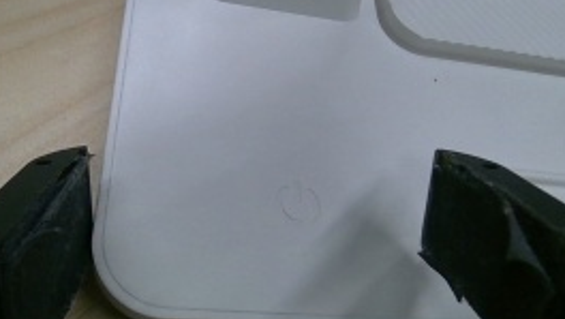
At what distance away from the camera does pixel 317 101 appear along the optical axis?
0.11 metres

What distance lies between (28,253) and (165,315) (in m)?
0.03

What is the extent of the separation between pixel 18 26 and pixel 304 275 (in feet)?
0.35

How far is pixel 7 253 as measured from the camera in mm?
58

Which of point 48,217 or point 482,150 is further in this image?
point 482,150

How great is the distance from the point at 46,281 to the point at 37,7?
0.10m

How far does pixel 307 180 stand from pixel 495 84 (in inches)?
2.85

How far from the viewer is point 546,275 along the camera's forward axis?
70 millimetres

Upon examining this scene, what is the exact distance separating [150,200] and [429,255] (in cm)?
5.6

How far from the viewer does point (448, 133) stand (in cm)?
12.2

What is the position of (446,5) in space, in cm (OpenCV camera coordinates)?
(5.0, -4.7, 14.9)

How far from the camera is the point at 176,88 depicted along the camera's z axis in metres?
0.10

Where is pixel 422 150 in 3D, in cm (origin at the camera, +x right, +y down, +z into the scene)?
(3.3, -0.2, 11.5)

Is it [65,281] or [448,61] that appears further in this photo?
[448,61]

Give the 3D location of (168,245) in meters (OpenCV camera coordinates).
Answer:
(-0.022, 0.016, 0.086)

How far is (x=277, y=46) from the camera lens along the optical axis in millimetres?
118

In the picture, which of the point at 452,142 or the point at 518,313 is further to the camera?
the point at 452,142

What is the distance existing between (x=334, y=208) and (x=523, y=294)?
0.04 m

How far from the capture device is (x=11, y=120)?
4.33 inches

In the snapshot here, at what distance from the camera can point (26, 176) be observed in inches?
2.88

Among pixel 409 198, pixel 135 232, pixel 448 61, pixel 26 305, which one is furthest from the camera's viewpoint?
pixel 448 61

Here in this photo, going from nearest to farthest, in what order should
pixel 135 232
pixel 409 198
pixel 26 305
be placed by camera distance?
1. pixel 26 305
2. pixel 135 232
3. pixel 409 198

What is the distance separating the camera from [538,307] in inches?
2.74
